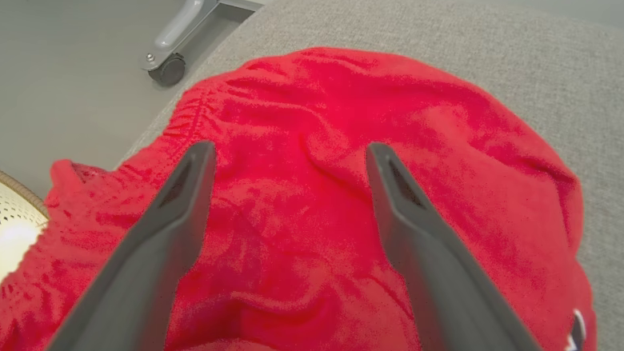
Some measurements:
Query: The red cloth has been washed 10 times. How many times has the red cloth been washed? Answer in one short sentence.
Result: The red cloth has been washed 10 times.
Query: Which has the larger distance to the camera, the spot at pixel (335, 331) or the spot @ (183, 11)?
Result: The spot @ (183, 11)
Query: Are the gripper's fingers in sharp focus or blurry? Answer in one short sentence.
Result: The gripper's fingers look blurry.
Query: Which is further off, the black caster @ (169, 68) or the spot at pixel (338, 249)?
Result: The black caster @ (169, 68)
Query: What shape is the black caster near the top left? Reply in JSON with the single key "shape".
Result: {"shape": "round"}
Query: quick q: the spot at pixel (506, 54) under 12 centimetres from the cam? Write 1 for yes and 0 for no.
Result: 0
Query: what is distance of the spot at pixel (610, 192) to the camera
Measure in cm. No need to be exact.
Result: Roughly 17 centimetres
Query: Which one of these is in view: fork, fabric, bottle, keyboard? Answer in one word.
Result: Fabric
